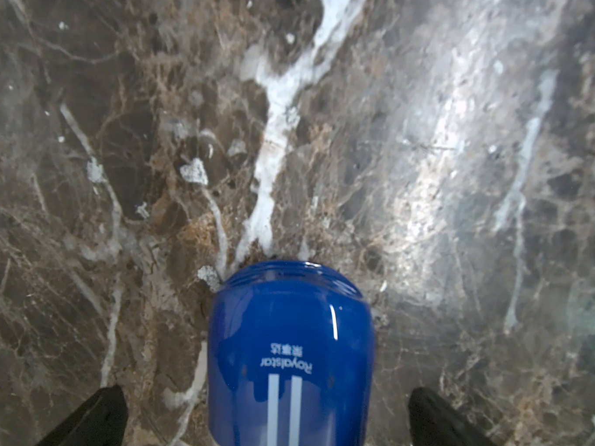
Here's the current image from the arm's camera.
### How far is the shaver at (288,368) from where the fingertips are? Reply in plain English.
The distance from the fingertips to the shaver at (288,368) is 17 millimeters.

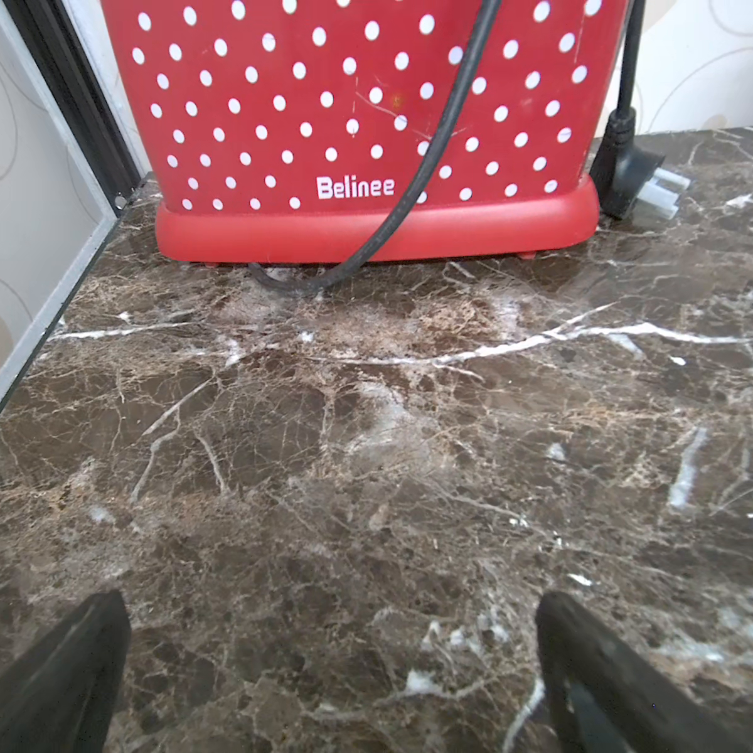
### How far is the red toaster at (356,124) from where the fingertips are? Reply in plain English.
The distance from the fingertips to the red toaster at (356,124) is 206 millimeters.

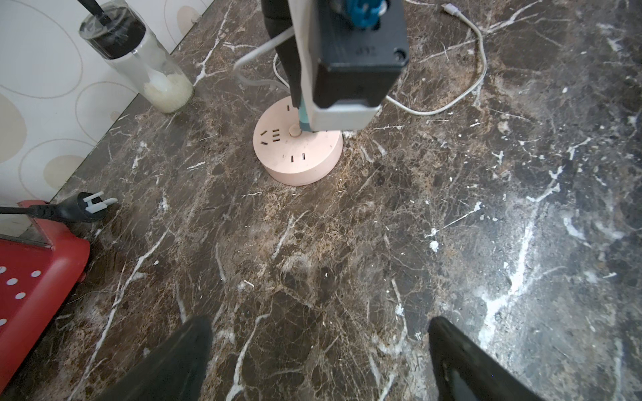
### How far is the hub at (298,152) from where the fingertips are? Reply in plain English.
The distance from the fingertips to the hub at (298,152) is 175 millimeters.

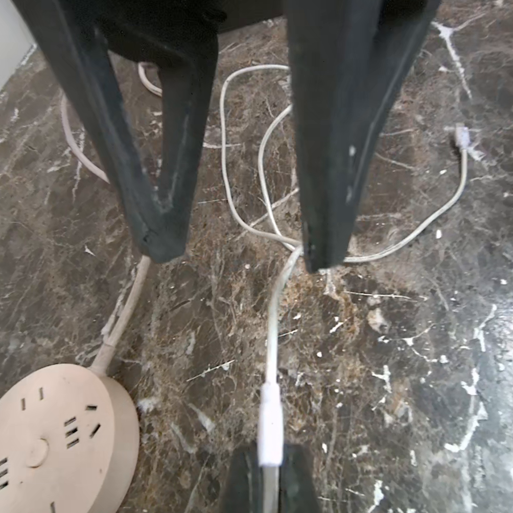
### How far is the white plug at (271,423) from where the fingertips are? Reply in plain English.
The distance from the fingertips to the white plug at (271,423) is 12 millimeters.

